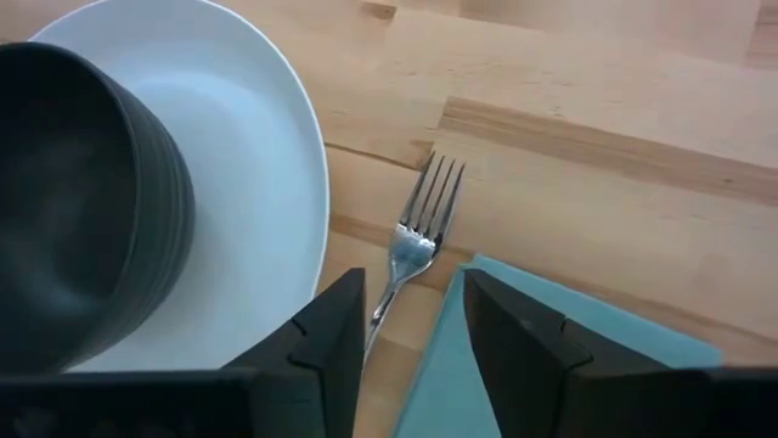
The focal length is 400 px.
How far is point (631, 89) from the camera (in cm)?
19.1
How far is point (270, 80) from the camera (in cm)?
22.1
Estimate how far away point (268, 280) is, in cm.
21.9
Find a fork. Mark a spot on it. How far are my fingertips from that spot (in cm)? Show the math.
Where the fingertips would meet: pixel (425, 286), depth: about 10.9 cm
Fork: pixel (419, 231), depth: about 20.3 cm
Forward = object depth - fingertip depth = 20.3 - 10.9 = 9.4 cm
Right of the fingertips: about 0.6 cm
Down from the fingertips: about -1.2 cm
Total distance = sqrt(forward^2 + right^2 + down^2) = sqrt(9.4^2 + 0.6^2 + (-1.2)^2) = 9.5 cm
